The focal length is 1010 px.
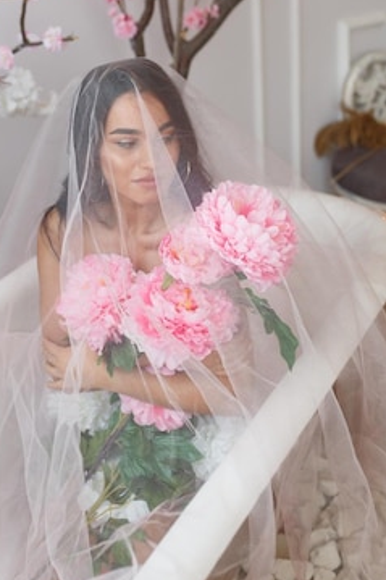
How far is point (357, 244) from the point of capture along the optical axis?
6.85 feet

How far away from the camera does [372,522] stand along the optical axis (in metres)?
1.67

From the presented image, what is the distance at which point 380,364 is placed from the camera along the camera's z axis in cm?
177

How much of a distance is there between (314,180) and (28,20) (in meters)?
1.46

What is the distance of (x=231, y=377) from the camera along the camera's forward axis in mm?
1562

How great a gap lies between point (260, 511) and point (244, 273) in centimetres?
35

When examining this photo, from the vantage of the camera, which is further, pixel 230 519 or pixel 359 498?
pixel 359 498

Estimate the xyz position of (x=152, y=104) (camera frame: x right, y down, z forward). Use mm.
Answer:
(-63, -291, 1561)

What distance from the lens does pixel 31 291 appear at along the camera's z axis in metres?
1.84

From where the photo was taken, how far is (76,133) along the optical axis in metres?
1.58

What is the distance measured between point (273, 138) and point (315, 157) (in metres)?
0.26

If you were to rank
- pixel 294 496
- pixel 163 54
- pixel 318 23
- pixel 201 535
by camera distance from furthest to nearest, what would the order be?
pixel 318 23, pixel 163 54, pixel 294 496, pixel 201 535

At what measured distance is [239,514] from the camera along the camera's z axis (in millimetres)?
1393

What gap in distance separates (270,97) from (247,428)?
1967mm

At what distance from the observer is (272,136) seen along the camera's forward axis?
334cm

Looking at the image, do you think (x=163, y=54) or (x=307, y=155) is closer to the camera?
(x=163, y=54)

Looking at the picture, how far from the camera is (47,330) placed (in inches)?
65.1

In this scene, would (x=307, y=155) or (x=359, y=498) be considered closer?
(x=359, y=498)

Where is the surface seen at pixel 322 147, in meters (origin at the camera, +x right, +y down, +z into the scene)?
(0.45, -0.50, 3.51)

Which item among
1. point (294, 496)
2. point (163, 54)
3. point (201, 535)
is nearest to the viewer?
point (201, 535)

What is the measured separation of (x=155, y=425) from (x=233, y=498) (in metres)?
0.25

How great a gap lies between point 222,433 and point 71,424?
9.4 inches

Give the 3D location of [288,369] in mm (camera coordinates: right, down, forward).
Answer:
(152, 126, 1629)
